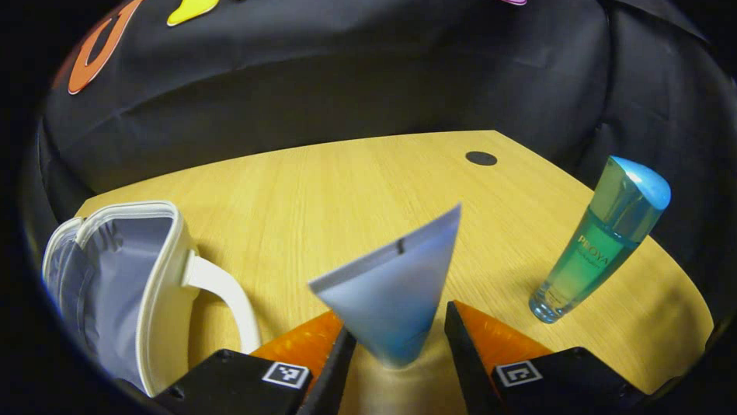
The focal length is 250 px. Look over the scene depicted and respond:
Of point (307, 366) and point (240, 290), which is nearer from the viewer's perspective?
point (307, 366)

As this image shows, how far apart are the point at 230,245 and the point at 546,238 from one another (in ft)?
1.011

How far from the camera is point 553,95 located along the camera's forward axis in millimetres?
369

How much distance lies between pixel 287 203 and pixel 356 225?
9.3 cm

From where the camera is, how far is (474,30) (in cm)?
29.5

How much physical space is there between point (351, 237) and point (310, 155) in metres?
0.211

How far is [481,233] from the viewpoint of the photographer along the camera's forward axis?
8.11 inches

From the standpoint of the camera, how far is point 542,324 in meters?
0.122

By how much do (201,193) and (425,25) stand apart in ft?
1.476

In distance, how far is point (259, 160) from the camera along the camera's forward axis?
369 mm

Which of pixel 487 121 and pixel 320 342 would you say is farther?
pixel 487 121

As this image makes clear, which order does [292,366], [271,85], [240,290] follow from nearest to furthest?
[292,366] → [240,290] → [271,85]

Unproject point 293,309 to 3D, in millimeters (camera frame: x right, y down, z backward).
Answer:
(-56, 82, -158)

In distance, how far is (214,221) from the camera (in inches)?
9.76

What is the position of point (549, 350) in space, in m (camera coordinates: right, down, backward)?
(0.071, 0.069, -0.064)

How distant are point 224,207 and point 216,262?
10.1 centimetres

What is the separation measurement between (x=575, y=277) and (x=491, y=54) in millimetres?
446

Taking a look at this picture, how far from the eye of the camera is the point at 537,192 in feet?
0.830

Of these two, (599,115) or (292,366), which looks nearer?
(292,366)

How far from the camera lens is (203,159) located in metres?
0.370

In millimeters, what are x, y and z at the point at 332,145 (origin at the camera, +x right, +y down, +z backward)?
(-62, -115, -396)

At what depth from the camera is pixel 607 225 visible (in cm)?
6.9

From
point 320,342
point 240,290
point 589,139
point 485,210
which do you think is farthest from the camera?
point 589,139
